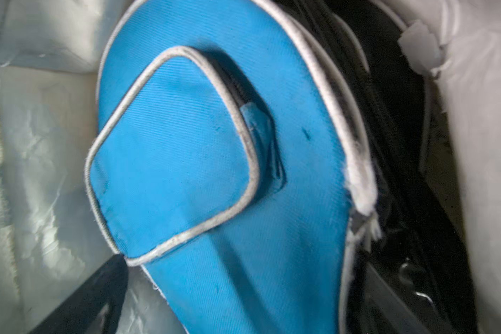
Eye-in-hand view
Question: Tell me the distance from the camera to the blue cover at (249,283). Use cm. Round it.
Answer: approx. 11 cm

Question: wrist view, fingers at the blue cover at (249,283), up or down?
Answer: down

